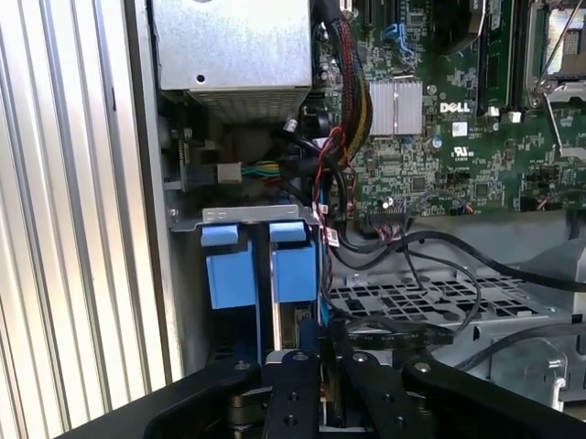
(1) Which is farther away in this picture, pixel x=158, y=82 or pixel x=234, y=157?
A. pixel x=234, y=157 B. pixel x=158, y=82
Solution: A
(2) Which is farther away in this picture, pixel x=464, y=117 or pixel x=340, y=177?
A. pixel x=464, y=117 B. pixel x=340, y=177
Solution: A
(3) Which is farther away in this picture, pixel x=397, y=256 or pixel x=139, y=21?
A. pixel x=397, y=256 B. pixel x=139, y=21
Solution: A
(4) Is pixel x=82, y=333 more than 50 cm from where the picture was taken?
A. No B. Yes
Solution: A
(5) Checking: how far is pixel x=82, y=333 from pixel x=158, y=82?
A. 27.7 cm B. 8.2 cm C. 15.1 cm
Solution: A
